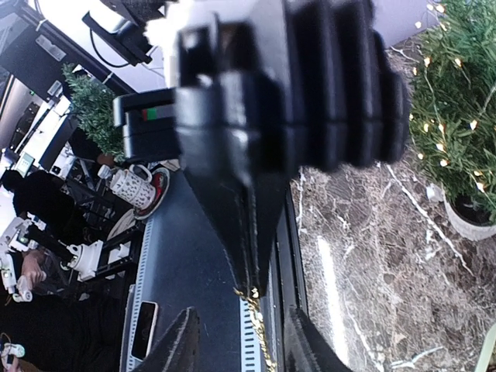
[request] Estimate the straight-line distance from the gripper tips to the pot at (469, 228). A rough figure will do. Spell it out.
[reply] twenty-nine centimetres
